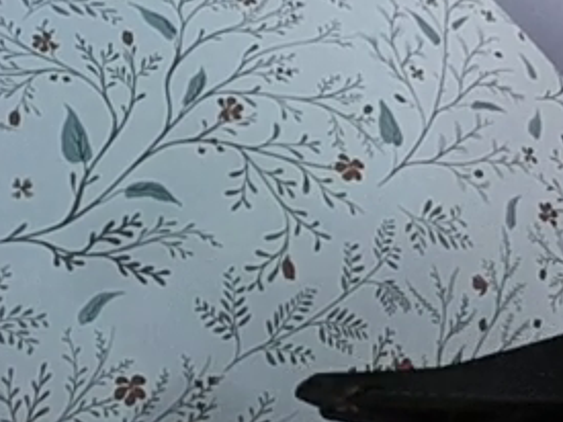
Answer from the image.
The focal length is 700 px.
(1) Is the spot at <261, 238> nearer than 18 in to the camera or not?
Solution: Yep
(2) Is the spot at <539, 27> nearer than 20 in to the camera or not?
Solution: Nope
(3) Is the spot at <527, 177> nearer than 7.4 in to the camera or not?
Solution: Nope
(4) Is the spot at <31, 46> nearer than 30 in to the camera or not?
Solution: Yep
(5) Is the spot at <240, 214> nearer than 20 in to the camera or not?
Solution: Yep
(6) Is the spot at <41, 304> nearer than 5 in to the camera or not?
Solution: Nope
